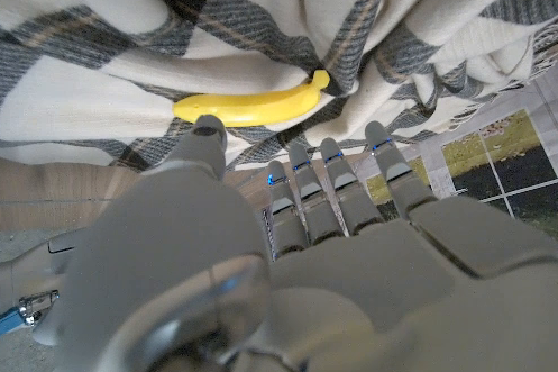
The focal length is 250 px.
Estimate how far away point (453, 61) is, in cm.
23.5
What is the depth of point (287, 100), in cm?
27.4
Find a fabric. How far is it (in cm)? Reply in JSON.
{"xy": [83, 48], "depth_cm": 17.2}
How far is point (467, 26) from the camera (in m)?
0.183
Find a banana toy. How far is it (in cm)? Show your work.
Location: (267, 108)
Edge pixels: (184, 119), (319, 92)
Size in pixels = sqrt((319 - 184)^2 + (119 - 92)^2) = 138 px
Physical size ≈ 15.5 cm
Depth = focal length * physical size / size in pixels = 250 * 15.5 / 138 = 28.1 cm
